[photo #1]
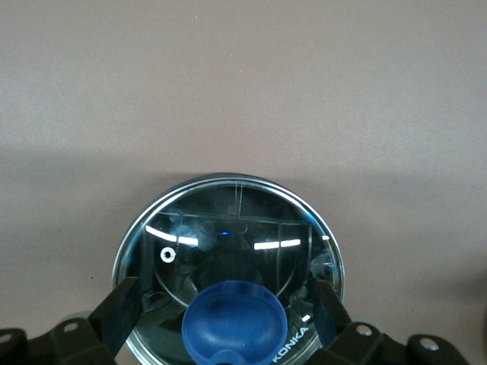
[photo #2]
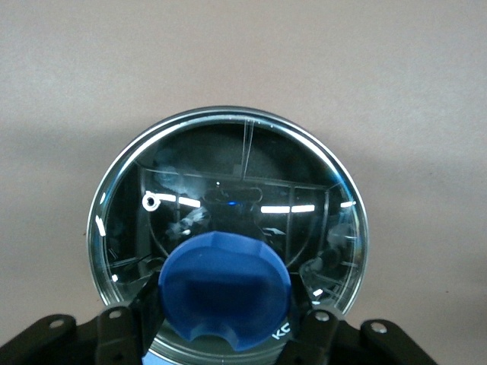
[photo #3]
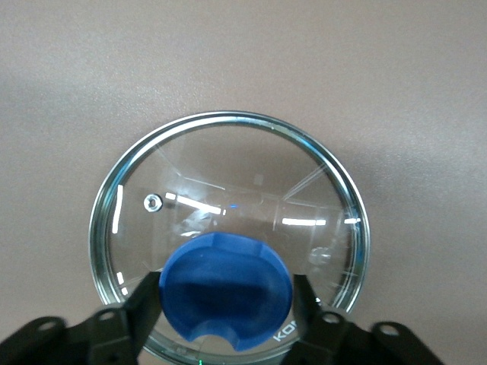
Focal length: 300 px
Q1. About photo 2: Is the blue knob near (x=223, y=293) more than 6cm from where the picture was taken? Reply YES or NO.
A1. YES

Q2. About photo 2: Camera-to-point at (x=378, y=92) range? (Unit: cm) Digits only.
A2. 24.4

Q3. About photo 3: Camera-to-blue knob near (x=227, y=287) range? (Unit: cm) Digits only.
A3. 13.6

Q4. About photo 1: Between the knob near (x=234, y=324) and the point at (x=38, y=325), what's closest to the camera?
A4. knob near (x=234, y=324)

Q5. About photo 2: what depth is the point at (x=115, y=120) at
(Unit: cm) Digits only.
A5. 24.9

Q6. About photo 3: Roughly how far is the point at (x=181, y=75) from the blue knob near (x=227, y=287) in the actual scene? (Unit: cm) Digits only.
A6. 12.1

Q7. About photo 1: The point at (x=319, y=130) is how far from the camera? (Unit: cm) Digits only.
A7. 29.3

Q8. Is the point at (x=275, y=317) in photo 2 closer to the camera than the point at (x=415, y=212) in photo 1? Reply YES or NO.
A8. YES

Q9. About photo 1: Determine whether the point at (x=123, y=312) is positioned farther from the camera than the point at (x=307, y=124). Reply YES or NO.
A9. NO

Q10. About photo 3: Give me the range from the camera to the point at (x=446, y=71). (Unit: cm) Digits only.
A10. 17.3

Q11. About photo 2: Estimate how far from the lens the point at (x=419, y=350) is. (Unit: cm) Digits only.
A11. 9.3

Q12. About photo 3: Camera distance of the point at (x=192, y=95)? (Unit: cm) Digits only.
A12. 17.4

